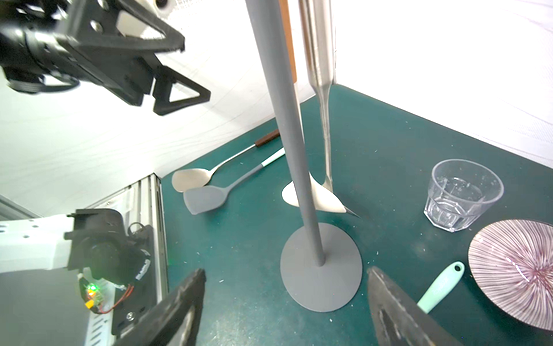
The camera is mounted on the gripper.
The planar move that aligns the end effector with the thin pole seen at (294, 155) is 0.9 cm to the right and 1.8 cm up.
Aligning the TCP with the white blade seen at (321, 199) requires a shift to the right.
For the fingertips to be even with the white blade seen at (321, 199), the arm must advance 14.5 cm.
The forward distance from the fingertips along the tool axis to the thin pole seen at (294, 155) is 10.2 cm.
